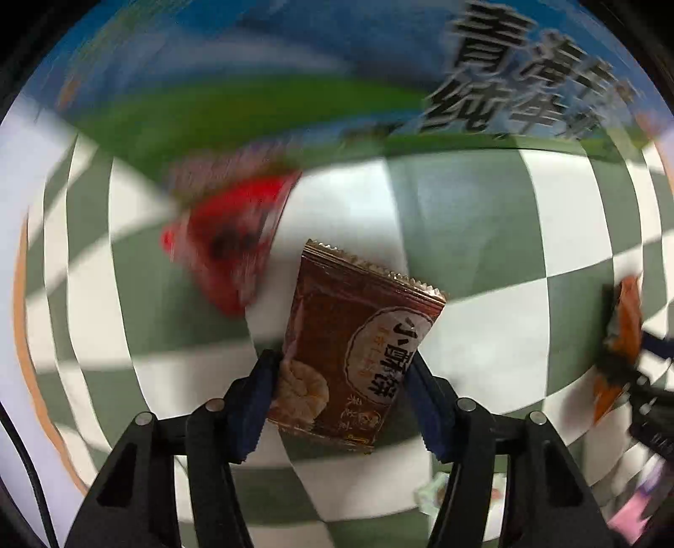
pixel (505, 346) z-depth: 10.1 cm
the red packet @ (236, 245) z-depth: 9.7 cm
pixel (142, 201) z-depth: 10.6 cm
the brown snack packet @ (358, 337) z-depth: 9.3 cm
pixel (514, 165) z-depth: 9.9 cm
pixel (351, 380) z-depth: 9.7 cm
